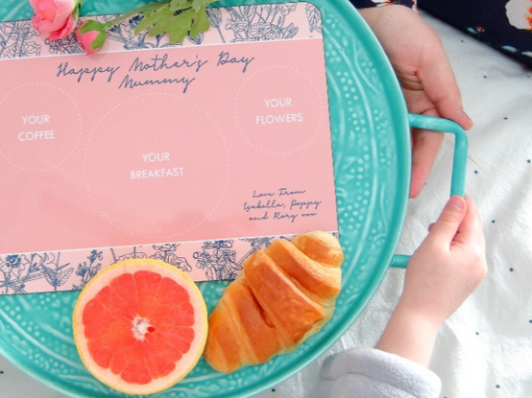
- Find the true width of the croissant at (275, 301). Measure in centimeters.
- The croissant at (275, 301): about 7.5 cm.
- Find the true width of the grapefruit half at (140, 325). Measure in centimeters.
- The grapefruit half at (140, 325): about 10.3 cm.
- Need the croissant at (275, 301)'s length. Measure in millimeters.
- Roughly 137 mm at its longest.
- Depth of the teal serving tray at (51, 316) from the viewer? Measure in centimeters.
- 74.0 cm, roughly.
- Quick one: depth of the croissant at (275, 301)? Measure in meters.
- Depth: 0.679 m.
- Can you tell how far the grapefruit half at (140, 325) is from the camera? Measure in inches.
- It's roughly 26.7 in from the lens.
